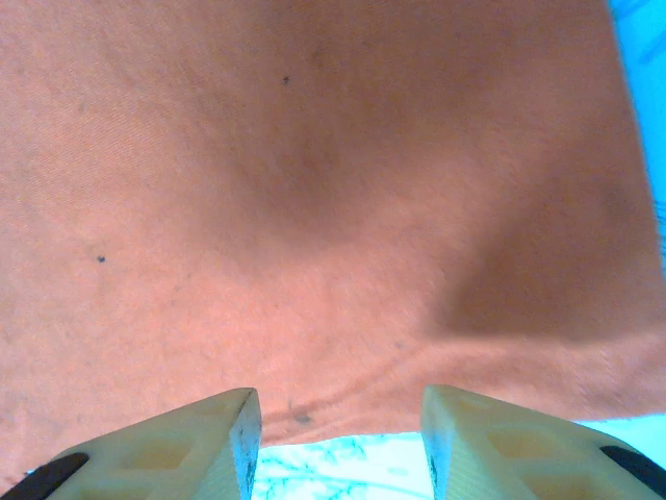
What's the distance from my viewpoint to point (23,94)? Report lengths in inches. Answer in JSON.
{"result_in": 4.3}
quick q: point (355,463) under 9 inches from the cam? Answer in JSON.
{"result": true}
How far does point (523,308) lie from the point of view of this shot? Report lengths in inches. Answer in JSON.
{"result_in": 3.7}
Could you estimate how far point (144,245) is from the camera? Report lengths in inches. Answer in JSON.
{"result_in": 4.9}
